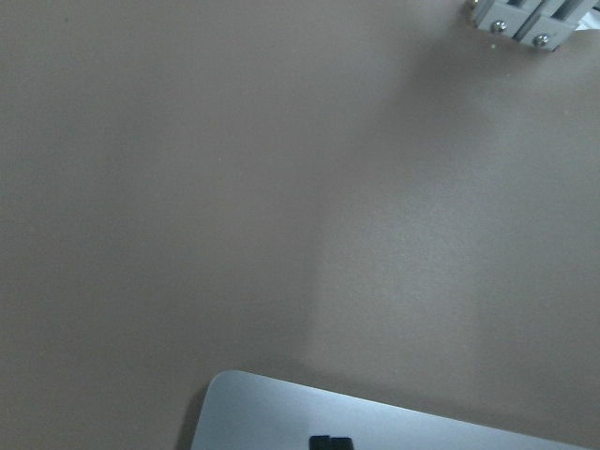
How far is the point at [509, 178] away from the point at [89, 287]? Answer in millimeters.
239 millimetres
Checking: how far is the point at [498, 287] from my camera right now? Answer in millimeters.
235 millimetres
In this picture, how far from the camera is the point at [89, 287]? Answer in millimeters.
196 millimetres
Is it the point at [217, 133] or the point at [187, 333] that's closer to the camera?
the point at [187, 333]
I want to know how far the point at [539, 337] is from the camera. Answer in millimeters.
228 millimetres
Compute the depth of the point at [273, 52] in camera coordinates. Answer in millimeters.
267 millimetres
In this picture, how far from the camera is the point at [509, 178]? Answer in millimeters.
264 millimetres
Distance from the point at [187, 333] to the point at [273, 52]? Answer in millimeters.
174 millimetres
